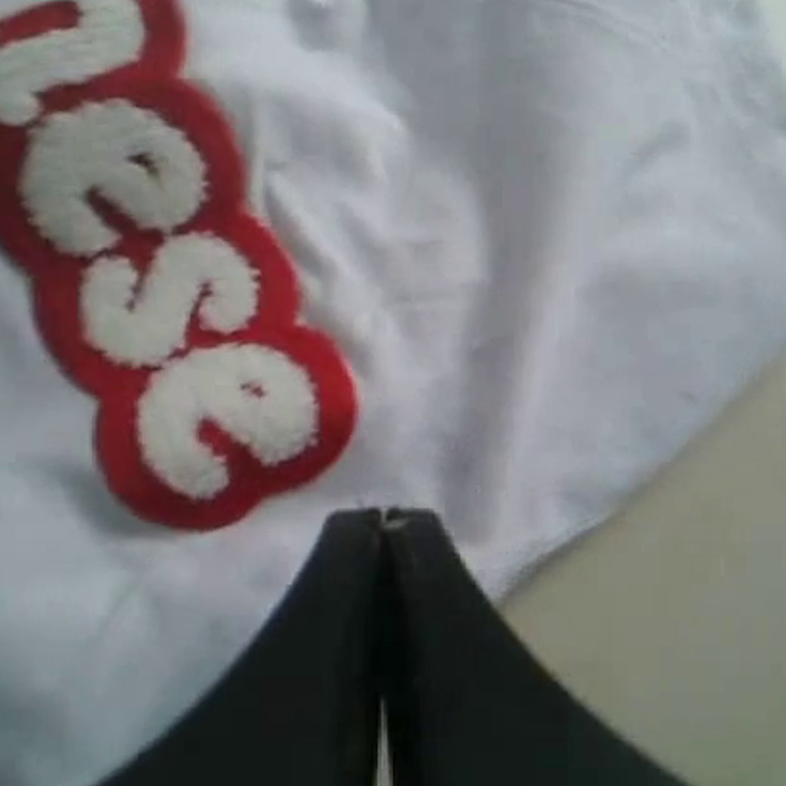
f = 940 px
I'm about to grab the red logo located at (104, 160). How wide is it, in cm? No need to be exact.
around 6 cm
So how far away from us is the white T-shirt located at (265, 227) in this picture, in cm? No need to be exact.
around 26 cm
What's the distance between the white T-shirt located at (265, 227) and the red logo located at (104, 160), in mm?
around 45 mm
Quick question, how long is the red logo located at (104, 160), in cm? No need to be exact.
around 14 cm
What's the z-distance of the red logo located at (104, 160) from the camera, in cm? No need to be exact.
around 24 cm
